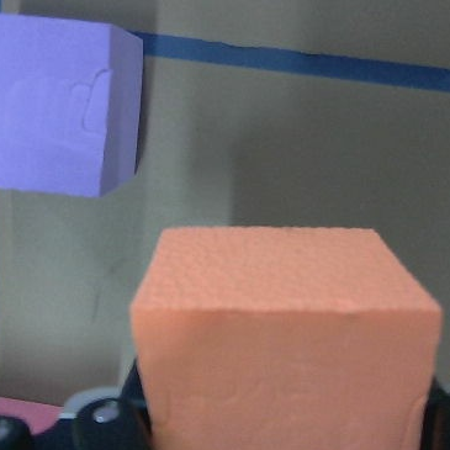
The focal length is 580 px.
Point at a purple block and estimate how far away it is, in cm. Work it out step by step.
Pixel: (42, 90)
Opposite edges: (31, 191), (47, 19)
Span in pixels = √((47 - 31)² + (191 - 19)²) = 173 px
Actual span ≈ 6.1 cm
Depth = focal length × actual span / span in pixels = 580 × 6.1 / 173 = 20.5 cm
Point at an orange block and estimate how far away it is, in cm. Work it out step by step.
Pixel: (286, 343)
Opposite edges: (139, 369), (433, 369)
Span in pixels = 433 - 139 = 294 px
Actual span ≈ 5.6 cm
Depth = focal length × actual span / span in pixels = 580 × 5.6 / 294 = 11.0 cm
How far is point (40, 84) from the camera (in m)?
0.203
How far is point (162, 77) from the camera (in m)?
0.260
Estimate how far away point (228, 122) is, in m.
0.262
